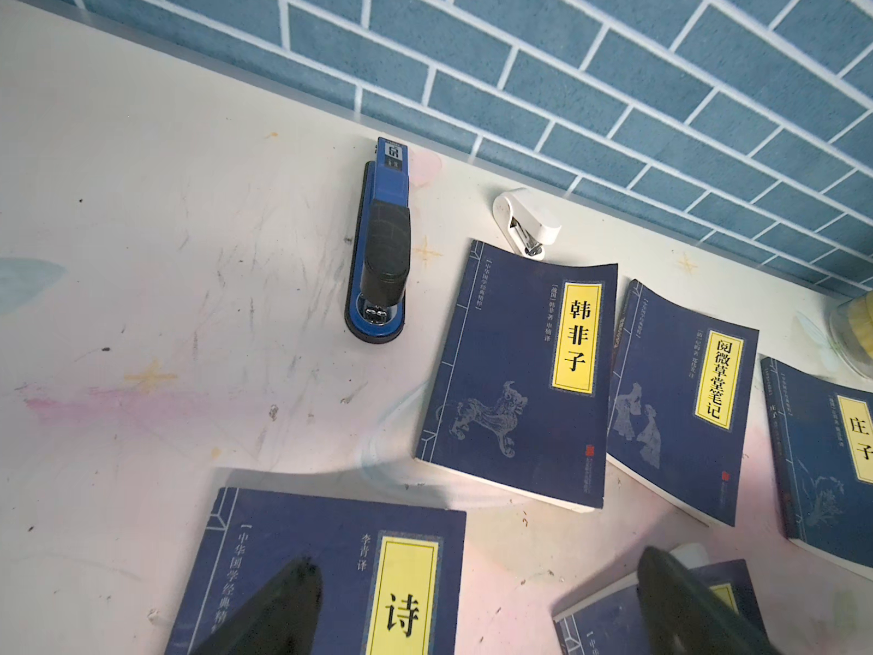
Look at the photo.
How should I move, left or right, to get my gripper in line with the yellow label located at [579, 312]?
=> Looks like right.
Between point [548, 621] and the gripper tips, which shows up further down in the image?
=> In the image, point [548, 621] appears further down.
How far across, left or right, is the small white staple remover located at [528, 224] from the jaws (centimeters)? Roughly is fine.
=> 4 centimeters right.
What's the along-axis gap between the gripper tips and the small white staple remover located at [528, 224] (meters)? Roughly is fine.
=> Still 0.26 meters.
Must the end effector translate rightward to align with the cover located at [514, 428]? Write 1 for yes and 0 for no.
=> 1
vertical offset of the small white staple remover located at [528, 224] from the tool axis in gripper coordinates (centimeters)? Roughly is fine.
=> Move the gripper 4 centimeters up.
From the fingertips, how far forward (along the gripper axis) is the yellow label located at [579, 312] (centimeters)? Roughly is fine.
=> Estimated 22 centimeters.
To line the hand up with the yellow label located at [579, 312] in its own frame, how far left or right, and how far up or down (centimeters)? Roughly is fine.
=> It's 8 centimeters right and 2 centimeters down.
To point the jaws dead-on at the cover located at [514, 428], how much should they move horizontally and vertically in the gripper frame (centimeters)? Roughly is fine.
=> Move 2 centimeters right and 8 centimeters down.
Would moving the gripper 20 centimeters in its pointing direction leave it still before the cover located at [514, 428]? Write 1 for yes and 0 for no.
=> 0
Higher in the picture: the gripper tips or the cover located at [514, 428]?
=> In the picture, the cover located at [514, 428] appears higher than the gripper tips.
